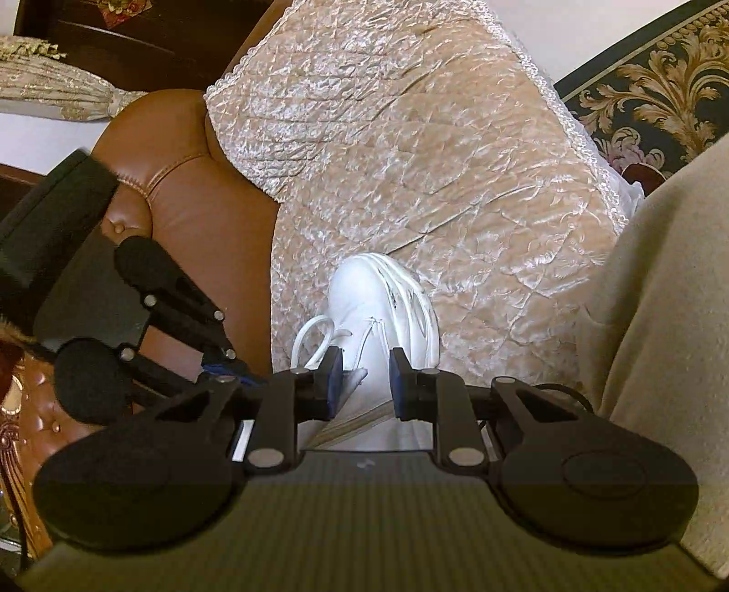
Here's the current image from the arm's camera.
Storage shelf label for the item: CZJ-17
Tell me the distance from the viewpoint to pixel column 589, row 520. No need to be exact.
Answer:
35 mm
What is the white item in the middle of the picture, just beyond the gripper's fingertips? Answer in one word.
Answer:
Shoe
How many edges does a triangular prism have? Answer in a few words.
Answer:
Nine edges
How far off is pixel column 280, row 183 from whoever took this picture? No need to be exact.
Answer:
658 mm
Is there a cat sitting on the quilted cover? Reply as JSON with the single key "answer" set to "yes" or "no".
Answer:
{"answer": "no"}
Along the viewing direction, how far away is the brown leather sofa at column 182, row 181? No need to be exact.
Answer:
631 mm
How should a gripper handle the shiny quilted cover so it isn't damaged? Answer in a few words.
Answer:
Gently, without snagging the fabric
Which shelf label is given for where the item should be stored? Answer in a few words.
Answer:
Shelf CZJ-17
